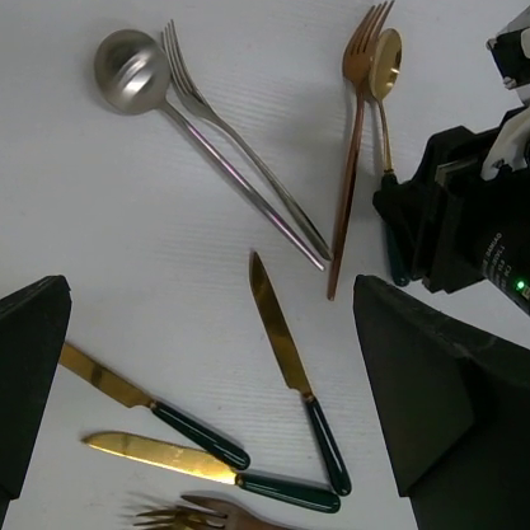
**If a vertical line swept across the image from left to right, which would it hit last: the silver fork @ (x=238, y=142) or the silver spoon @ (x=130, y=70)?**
the silver fork

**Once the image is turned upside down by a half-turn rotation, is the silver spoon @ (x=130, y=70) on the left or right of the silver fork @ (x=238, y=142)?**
right

